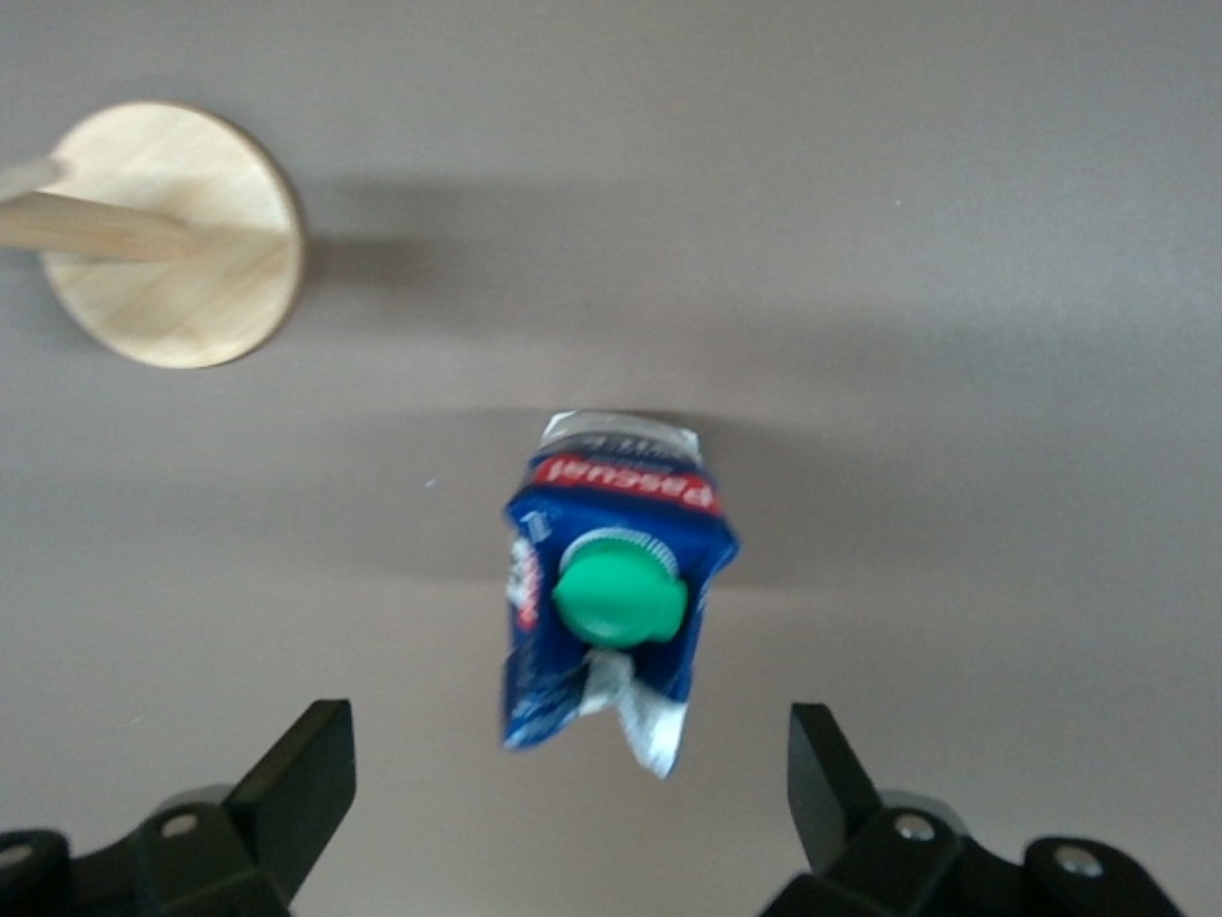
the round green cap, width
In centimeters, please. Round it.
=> 4 cm
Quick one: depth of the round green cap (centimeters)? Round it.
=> 20 cm
